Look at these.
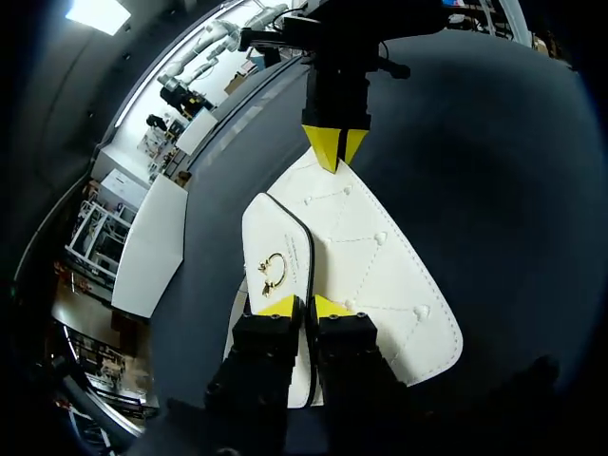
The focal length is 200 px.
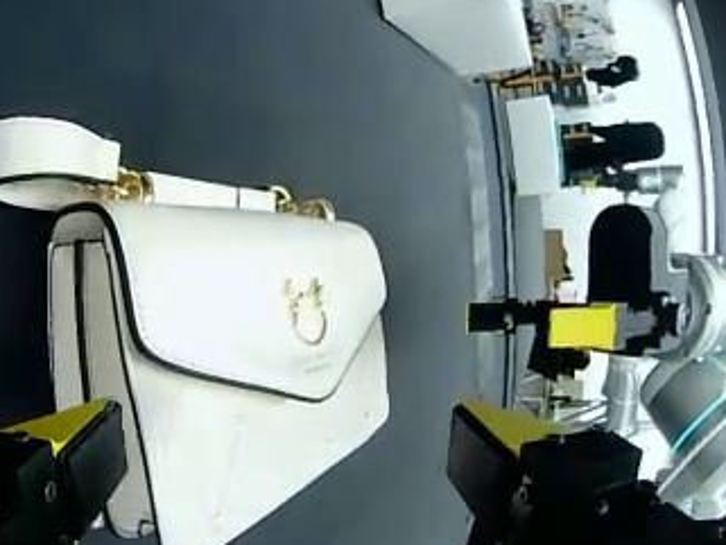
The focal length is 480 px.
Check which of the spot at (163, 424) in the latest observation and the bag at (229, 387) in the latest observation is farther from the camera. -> The bag at (229, 387) in the latest observation is deeper.
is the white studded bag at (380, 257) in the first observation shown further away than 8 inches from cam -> no
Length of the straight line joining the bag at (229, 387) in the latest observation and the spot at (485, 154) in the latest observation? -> Best guess: 38 inches.
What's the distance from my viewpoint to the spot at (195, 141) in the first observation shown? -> I'd estimate 48 inches.
